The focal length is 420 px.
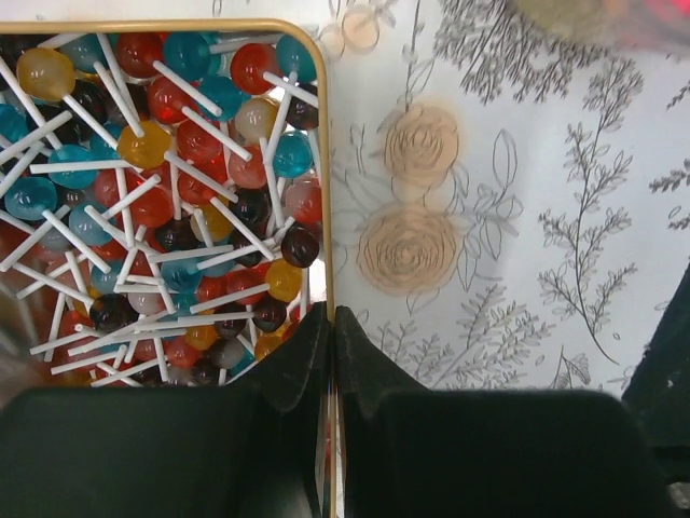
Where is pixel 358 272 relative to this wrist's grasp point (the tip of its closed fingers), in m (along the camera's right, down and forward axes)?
(0.010, -0.014, 0.022)

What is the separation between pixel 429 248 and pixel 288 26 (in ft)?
0.302

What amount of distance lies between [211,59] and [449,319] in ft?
0.439

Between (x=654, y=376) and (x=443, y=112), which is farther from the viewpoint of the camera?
(x=654, y=376)

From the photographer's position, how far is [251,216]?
0.152m

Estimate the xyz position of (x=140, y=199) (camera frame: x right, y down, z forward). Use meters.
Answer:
(-0.069, -0.022, 0.149)

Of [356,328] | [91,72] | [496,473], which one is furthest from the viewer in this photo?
[91,72]

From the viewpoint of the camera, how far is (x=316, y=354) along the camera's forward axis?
0.097 metres

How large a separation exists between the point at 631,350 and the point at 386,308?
4.47 inches

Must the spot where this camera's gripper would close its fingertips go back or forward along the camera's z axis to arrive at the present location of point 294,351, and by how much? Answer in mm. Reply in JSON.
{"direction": "back", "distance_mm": 51}

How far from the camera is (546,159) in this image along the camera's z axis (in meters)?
0.150

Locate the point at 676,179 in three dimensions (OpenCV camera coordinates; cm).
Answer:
(12.4, -3.0, 15.3)

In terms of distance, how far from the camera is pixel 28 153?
14.1 centimetres

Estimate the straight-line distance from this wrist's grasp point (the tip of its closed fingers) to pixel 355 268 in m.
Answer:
0.028

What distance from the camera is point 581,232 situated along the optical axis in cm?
16.3

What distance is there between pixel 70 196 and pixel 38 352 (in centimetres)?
7.0

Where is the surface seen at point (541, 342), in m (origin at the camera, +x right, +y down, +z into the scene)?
(0.091, 0.035, 0.186)

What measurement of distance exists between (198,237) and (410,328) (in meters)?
0.095

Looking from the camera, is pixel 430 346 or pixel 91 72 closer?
pixel 91 72

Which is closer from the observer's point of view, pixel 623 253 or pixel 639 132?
pixel 639 132

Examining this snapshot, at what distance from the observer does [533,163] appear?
151 millimetres

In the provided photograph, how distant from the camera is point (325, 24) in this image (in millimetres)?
132

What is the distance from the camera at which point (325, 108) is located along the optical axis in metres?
0.133

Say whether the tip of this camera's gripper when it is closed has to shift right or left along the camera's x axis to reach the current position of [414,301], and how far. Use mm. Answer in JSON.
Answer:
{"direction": "right", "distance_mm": 34}

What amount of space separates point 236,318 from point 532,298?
12.2 cm

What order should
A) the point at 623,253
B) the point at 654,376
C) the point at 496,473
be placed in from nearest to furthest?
the point at 496,473
the point at 623,253
the point at 654,376

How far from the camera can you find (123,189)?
14.7cm
